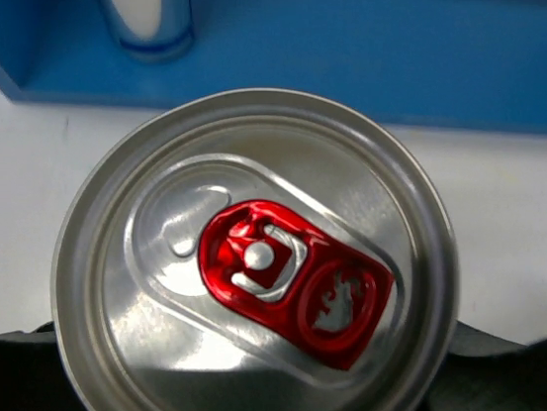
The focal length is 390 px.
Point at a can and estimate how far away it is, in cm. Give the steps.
Location: (147, 9)
Edge pixels: (105, 16), (192, 16)
Size in the image = 192 − 105 = 87 px
Actual size ≈ 4.9 cm
Depth = focal length × actual size ÷ size in the image = 390 × 4.9 ÷ 87 = 22.0 cm
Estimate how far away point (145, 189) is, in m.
0.07
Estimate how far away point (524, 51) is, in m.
0.29
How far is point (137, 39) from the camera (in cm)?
22.6
